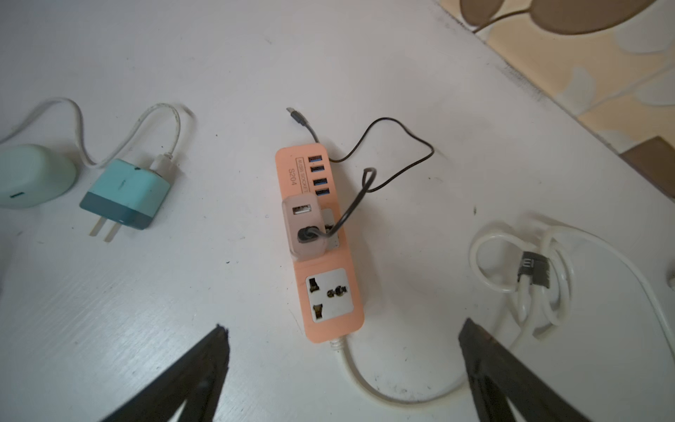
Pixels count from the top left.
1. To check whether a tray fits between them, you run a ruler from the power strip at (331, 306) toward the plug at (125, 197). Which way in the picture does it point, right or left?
Left.
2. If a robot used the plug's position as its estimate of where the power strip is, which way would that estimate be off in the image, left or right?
Left.
